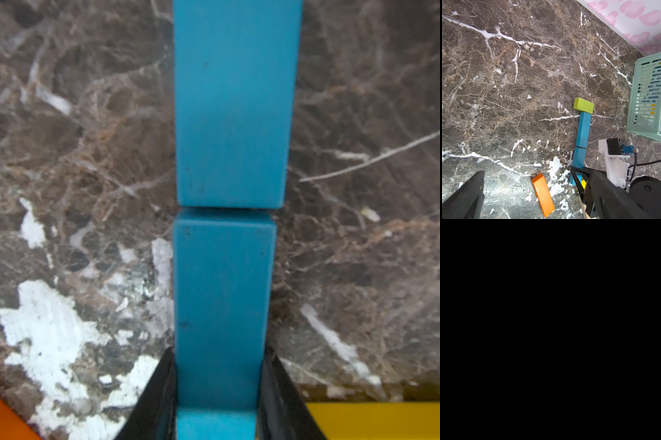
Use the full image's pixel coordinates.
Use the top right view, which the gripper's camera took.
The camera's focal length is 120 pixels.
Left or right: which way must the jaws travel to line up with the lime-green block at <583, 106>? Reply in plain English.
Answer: Compared with the jaws, the lime-green block at <583, 106> is off to the right.
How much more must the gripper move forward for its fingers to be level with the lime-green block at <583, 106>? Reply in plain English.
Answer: In the pointing direction, the distance still to close between the jaws and the lime-green block at <583, 106> is 242 millimetres.
